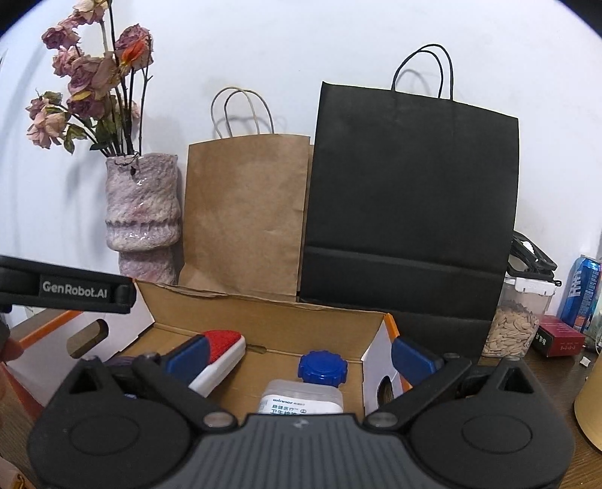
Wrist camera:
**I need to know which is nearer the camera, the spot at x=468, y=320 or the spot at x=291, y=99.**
the spot at x=468, y=320

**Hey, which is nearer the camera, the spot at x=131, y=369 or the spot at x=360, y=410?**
the spot at x=131, y=369

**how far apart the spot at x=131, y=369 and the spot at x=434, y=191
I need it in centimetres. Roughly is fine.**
approx. 31 centimetres

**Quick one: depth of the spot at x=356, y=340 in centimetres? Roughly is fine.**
approx. 31 centimetres

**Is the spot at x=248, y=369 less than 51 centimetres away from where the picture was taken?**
yes

